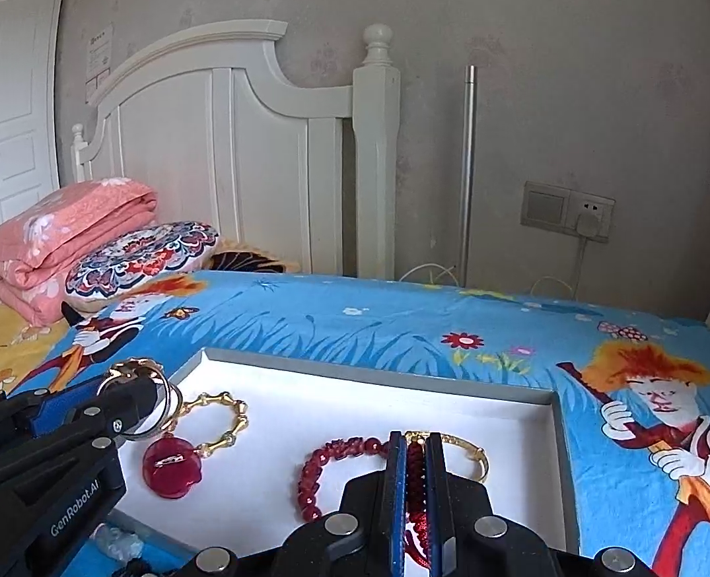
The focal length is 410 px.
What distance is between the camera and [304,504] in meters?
0.21

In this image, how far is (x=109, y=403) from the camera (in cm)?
13.9

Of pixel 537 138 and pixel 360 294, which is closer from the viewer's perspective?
pixel 360 294

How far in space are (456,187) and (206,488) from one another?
704 millimetres

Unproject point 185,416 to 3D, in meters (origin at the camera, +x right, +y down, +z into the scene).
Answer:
(-0.137, 0.096, 0.292)

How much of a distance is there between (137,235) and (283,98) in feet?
1.51

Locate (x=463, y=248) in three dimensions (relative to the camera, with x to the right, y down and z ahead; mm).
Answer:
(195, -76, 725)

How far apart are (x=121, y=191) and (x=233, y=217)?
1.355 feet

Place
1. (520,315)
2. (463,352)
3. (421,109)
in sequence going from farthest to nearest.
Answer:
(421,109), (520,315), (463,352)

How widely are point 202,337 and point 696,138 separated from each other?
82.5 cm

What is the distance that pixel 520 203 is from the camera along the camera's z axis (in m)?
0.72

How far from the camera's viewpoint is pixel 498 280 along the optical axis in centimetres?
79.5

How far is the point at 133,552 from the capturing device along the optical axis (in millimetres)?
173

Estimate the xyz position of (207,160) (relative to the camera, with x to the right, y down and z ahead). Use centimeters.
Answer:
(-40.8, -35.6, 103.3)

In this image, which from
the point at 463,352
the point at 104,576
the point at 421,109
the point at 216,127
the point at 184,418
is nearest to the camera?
the point at 104,576

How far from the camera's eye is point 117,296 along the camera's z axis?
0.69m

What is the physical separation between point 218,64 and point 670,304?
117.2 cm

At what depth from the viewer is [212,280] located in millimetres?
528

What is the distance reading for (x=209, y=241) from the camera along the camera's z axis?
852mm

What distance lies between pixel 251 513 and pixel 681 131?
81.6cm

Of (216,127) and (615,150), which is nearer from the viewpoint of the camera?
(615,150)

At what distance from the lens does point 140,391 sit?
6.15 inches

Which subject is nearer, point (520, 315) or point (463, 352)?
point (463, 352)
